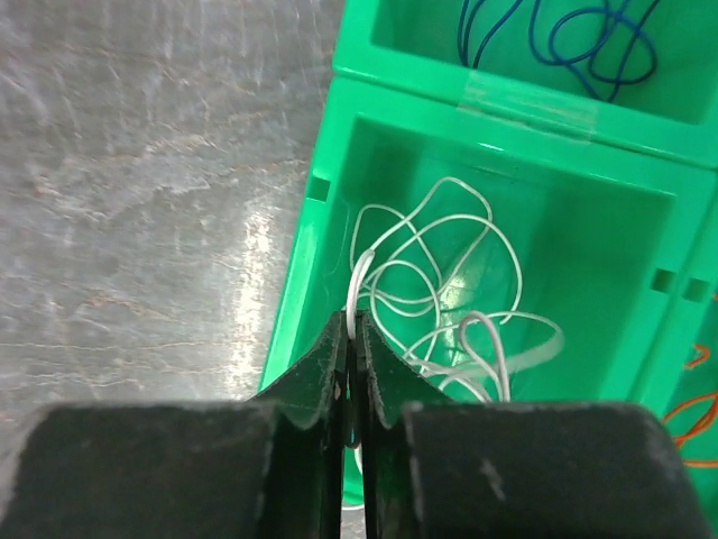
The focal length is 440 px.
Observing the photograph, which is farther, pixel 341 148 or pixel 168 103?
pixel 168 103

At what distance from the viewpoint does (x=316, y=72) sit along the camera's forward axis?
0.210 m

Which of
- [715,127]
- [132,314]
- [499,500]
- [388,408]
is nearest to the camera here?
[499,500]

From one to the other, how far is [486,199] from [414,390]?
14.3 centimetres

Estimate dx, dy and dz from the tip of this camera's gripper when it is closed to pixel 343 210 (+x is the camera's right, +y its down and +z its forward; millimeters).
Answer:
(-3, -40, 14)

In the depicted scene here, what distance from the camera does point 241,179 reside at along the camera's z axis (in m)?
0.222

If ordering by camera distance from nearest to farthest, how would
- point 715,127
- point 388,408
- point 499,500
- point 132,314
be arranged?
point 499,500 → point 388,408 → point 715,127 → point 132,314

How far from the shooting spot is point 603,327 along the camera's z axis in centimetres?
15.1

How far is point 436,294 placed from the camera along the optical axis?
21.4 centimetres

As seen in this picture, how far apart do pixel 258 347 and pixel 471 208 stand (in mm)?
132

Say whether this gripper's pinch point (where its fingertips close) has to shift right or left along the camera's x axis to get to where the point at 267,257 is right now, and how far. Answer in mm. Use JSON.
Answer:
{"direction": "left", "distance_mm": 44}

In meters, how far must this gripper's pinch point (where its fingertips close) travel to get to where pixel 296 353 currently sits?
0.023

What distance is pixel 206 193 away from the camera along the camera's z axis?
225mm

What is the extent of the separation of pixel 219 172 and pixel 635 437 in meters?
0.220

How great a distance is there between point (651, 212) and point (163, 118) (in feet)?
0.712

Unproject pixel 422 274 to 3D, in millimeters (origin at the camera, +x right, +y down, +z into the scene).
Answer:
(32, 2, 212)

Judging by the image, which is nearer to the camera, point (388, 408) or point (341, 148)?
point (388, 408)

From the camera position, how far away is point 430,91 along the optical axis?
0.132 m

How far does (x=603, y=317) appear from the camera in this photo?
0.501 feet

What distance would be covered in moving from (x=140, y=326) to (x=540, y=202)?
218mm

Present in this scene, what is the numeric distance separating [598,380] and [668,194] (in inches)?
2.47

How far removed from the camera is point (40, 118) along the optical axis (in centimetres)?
22.7

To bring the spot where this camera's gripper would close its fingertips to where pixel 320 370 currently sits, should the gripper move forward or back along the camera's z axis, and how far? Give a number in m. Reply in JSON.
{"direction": "back", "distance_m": 0.053}

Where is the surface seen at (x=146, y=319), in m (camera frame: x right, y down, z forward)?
(-0.116, 0.027, 0.241)

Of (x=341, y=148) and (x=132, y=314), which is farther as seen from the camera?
(x=132, y=314)

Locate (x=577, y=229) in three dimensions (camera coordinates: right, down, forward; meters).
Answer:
(0.093, -0.017, 0.185)

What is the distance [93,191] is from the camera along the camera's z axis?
23.1 cm
